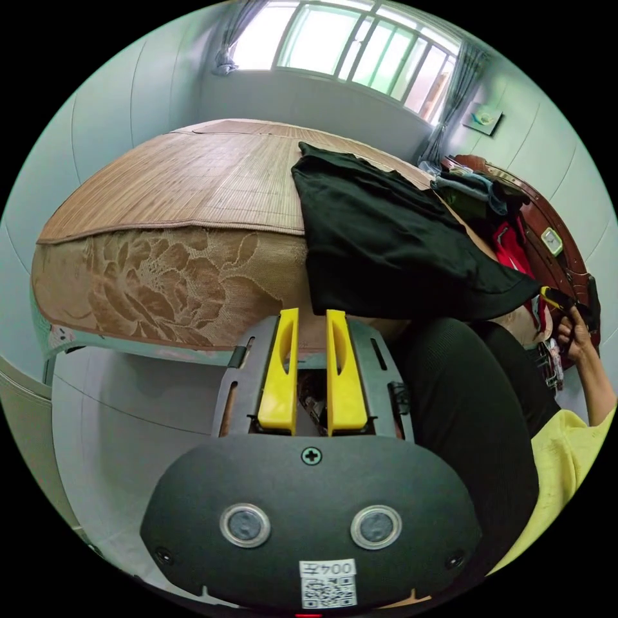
nearer the camera, the point at (269, 404) or the point at (306, 177) = point at (269, 404)
lens-to-point at (380, 190) distance (inches) = 14.5
depth margin the point at (189, 440) over the point at (365, 282) (inches) = 10.0
